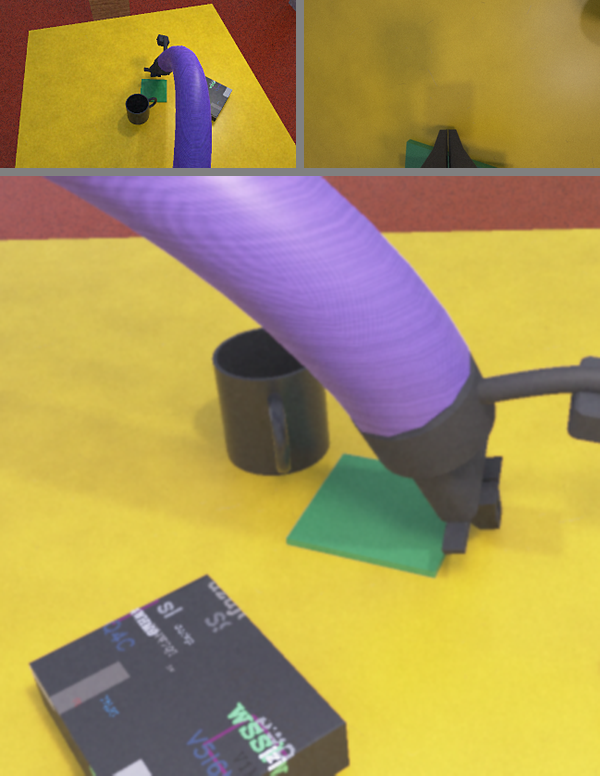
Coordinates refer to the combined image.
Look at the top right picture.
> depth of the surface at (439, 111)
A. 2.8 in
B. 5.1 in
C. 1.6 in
B
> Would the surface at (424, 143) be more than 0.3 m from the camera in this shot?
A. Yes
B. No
B
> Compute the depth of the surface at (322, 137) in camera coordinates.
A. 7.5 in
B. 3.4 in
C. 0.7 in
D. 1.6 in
A
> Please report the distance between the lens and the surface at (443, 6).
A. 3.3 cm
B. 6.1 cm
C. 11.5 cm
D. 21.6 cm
C
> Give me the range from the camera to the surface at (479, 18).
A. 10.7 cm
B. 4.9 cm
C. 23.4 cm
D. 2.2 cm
A
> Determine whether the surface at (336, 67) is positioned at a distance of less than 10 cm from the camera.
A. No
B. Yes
A
